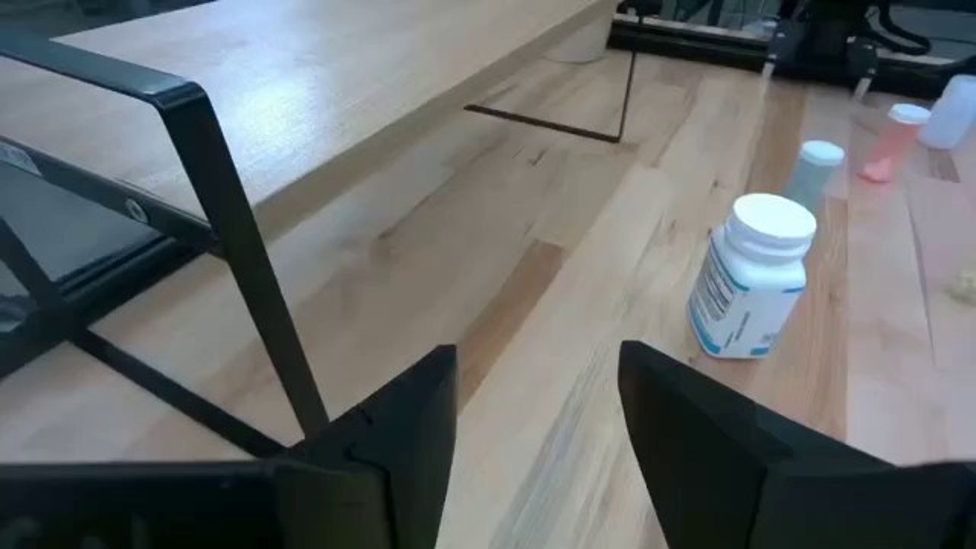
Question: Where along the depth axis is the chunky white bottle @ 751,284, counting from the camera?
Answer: 24.5 cm, roughly.

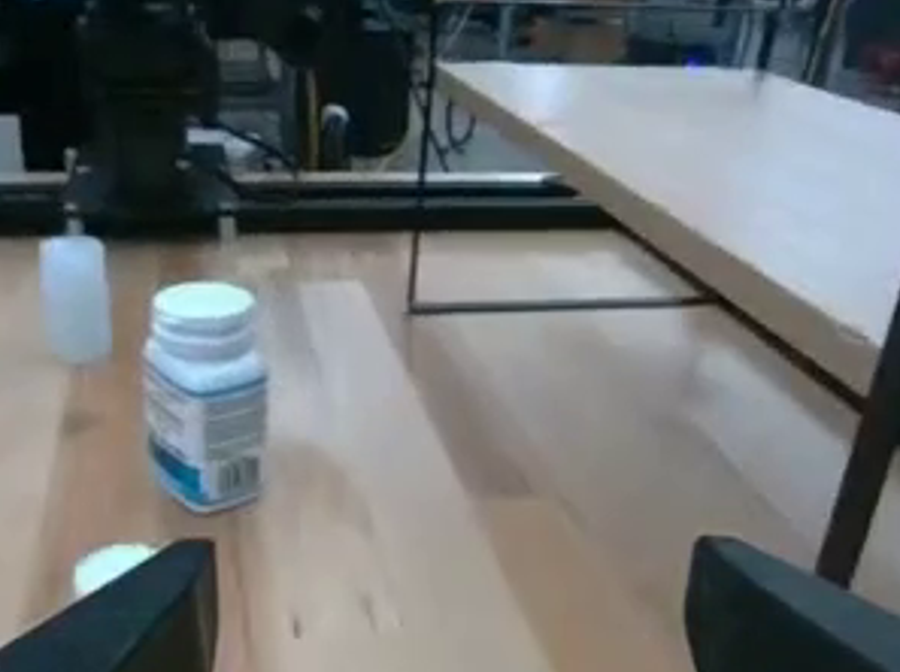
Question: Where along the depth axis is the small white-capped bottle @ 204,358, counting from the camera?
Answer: 37.8 cm, roughly.

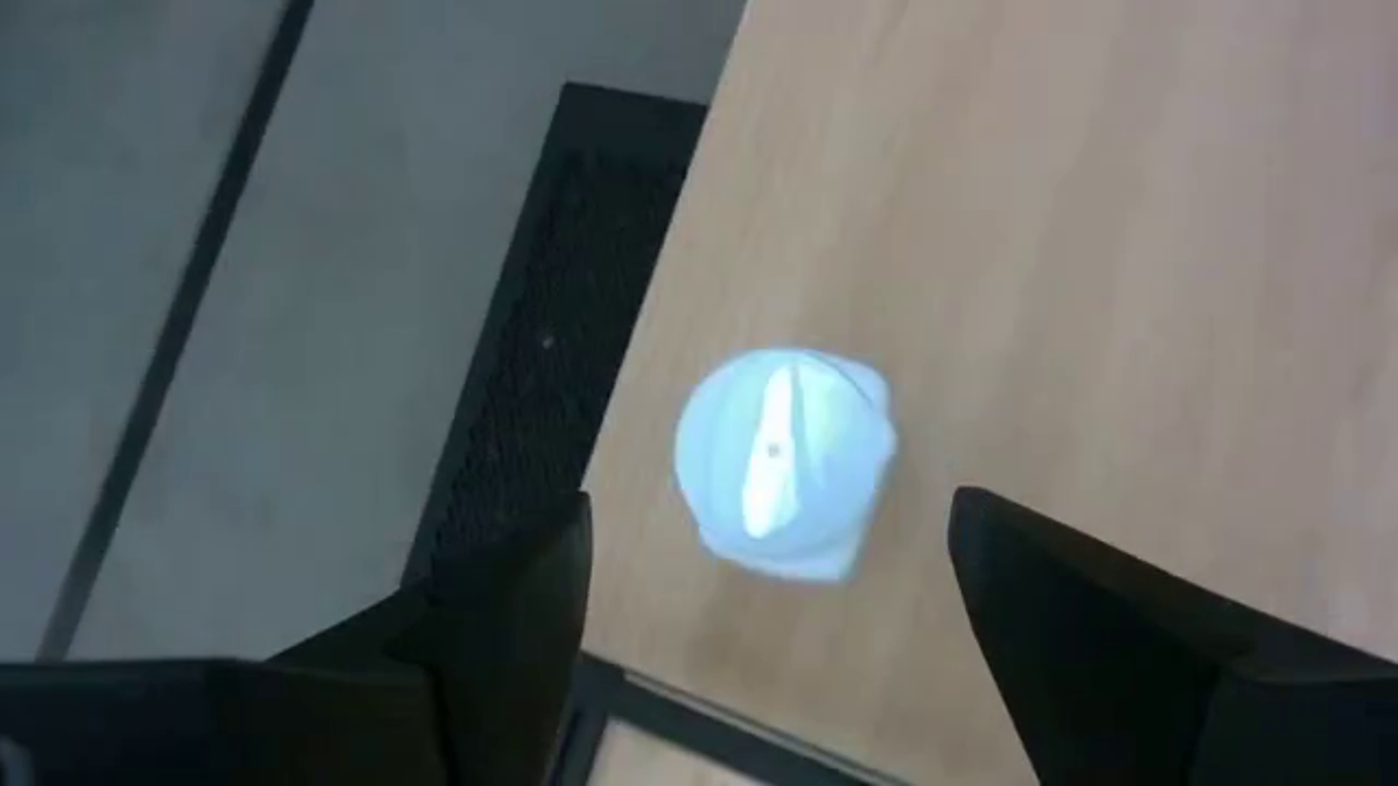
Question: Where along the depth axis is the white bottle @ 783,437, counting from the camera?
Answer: 12.7 cm, roughly.

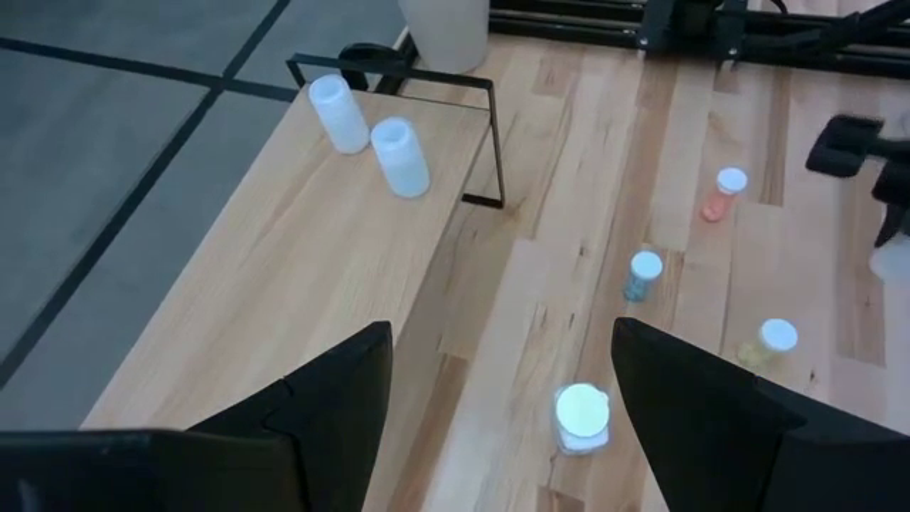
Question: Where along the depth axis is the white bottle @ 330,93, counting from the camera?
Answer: 36.1 cm, roughly.

